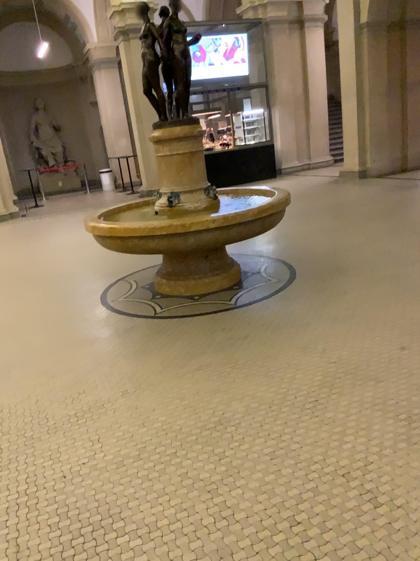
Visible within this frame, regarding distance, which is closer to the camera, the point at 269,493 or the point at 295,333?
the point at 269,493

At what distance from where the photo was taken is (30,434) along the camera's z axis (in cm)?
247

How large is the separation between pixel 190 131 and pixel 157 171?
0.48 m

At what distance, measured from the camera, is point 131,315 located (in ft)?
13.0

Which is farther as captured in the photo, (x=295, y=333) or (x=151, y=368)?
(x=295, y=333)

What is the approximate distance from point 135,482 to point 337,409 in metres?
1.03

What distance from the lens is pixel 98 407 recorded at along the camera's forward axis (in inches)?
104

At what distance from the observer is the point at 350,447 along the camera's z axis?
2.06 metres

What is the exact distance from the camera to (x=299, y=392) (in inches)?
99.4

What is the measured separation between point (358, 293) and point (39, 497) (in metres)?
2.77

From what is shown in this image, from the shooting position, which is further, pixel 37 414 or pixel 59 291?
pixel 59 291

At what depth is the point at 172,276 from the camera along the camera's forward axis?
14.5ft

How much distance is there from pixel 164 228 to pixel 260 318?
3.42ft

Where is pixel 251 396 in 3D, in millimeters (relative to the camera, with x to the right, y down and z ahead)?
(233, 669, 2551)

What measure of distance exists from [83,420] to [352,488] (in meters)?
1.43

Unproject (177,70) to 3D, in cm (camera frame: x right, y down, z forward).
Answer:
(-29, -185, 421)

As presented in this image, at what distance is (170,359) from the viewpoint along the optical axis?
3115 millimetres

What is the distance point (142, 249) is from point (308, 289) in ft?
4.84

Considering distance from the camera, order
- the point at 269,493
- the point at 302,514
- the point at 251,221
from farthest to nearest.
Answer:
1. the point at 251,221
2. the point at 269,493
3. the point at 302,514

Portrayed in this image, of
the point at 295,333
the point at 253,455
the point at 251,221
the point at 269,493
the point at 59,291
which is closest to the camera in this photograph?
the point at 269,493

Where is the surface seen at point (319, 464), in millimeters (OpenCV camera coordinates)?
(468, 806, 1974)

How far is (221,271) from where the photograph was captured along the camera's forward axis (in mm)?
4445

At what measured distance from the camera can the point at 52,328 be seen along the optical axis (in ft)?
12.9
